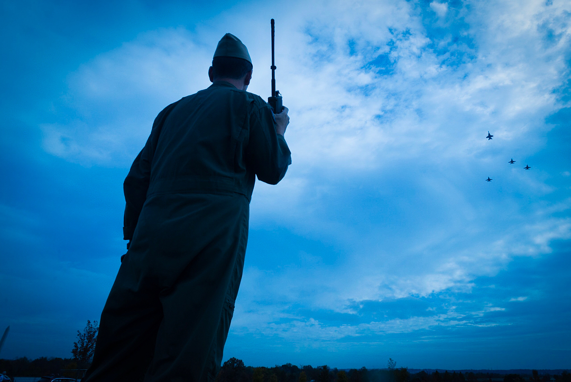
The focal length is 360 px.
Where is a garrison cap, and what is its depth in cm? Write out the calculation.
Pixel: (232, 48)
Edges: (218, 43), (251, 58)
Span in pixels = √((251 − 218)² + (58 − 43)²) = 36 px
Physical span ≈ 17.0 cm
Depth = focal length × physical span / span in pixels = 360 × 17.0 / 36 = 170.0 cm
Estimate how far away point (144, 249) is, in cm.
118.6
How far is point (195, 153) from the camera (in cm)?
128.9
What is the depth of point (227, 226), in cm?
121.7
